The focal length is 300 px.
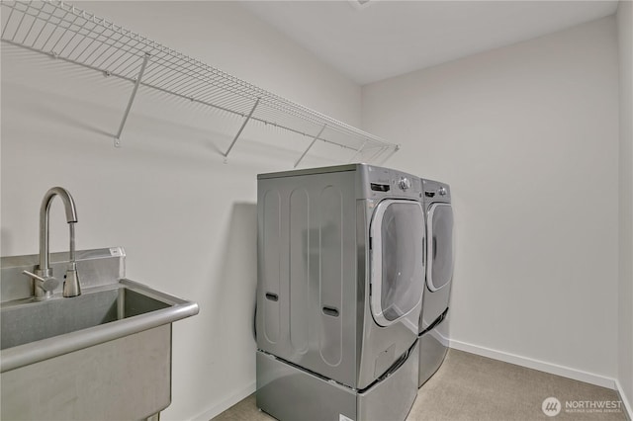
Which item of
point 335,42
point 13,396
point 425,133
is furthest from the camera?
point 425,133

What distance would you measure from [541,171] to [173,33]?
2.85m

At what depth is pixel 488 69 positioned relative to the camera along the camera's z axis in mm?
2725

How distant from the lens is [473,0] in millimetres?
2035

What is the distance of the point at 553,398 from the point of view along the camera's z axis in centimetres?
209

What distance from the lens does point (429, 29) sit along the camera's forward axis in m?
2.37

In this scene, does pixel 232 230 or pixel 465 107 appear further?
pixel 465 107

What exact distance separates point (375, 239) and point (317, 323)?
58cm

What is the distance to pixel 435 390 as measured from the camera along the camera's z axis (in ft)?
7.18

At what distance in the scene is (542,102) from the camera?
8.14 ft

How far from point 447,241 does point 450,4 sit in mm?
1762

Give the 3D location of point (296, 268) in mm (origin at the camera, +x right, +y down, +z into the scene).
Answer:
(-119, 340, 1771)

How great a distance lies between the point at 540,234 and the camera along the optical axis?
2.49 metres

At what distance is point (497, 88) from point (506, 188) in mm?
895

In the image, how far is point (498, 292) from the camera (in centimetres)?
268

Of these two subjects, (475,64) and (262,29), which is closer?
(262,29)

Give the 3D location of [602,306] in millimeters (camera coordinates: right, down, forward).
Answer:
(2154, 725, 2270)

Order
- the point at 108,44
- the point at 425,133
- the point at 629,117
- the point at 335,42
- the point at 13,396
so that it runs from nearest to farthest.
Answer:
the point at 13,396 < the point at 108,44 < the point at 629,117 < the point at 335,42 < the point at 425,133

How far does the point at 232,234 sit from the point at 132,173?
72 cm

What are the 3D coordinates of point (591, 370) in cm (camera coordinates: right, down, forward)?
(210, 122, 230)

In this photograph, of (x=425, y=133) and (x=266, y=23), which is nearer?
(x=266, y=23)

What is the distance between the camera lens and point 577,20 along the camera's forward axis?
229 centimetres

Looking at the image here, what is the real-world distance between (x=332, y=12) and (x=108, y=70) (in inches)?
60.1
